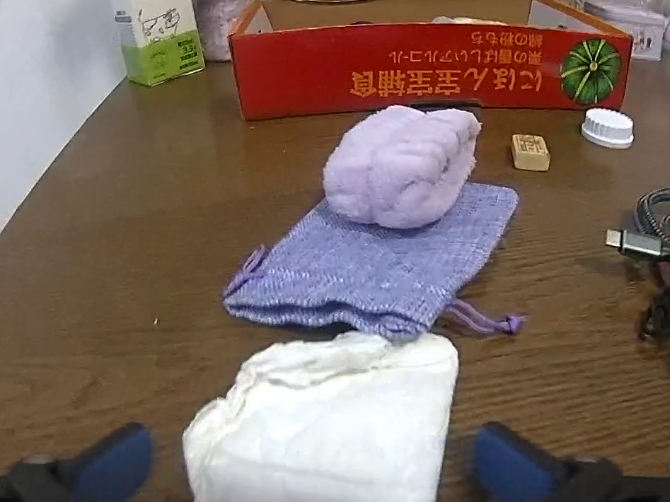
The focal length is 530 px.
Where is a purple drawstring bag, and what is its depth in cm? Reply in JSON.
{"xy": [374, 278], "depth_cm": 21.2}
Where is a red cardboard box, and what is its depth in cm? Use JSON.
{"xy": [359, 52], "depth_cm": 35.6}
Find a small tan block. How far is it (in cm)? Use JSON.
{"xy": [528, 148], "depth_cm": 29.9}
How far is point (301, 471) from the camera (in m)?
0.13
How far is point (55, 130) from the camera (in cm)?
71.2
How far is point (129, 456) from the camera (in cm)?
12.2
